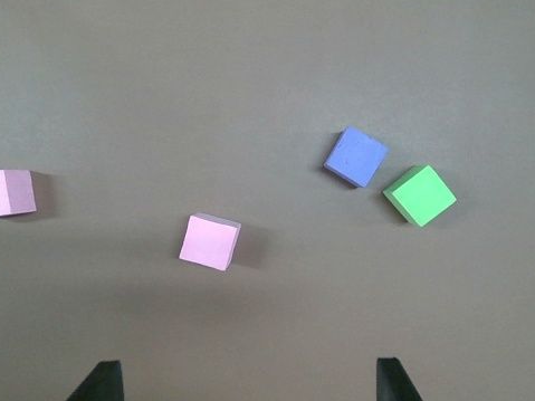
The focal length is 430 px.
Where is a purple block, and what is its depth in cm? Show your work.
Pixel: (357, 154)
Edges: (343, 178), (368, 136)
Apparent size = sqrt((368 - 343)^2 + (178 - 136)^2) = 49 px
True size: about 6.2 cm
Distance = focal length * true size / apparent size = 430 * 6.2 / 49 = 54.4 cm
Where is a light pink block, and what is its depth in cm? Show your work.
Pixel: (211, 236)
Edges: (203, 265), (216, 217)
Apparent size = sqrt((216 - 203)^2 + (265 - 217)^2) = 50 px
True size: about 6.6 cm
Distance = focal length * true size / apparent size = 430 * 6.6 / 50 = 56.8 cm
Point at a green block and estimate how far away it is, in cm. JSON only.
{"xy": [419, 193], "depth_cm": 55.0}
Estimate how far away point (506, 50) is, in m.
0.592
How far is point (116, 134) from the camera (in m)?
0.615
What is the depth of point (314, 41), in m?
0.600
